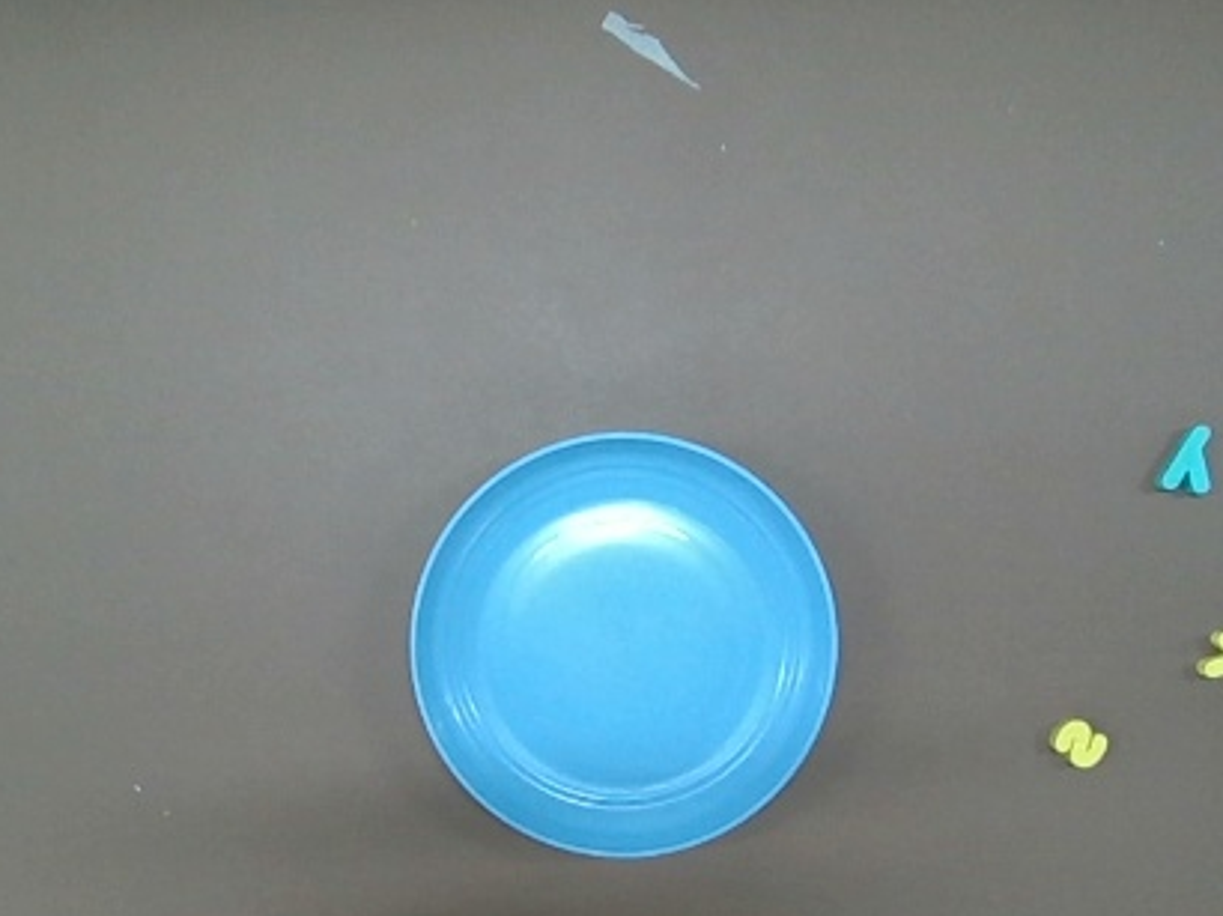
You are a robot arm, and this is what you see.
Side to side, the width of the blue plate seen at (624, 645) is about 0.196 m.
The camera's distance to the blue plate seen at (624, 645) comes out to 0.552 m.
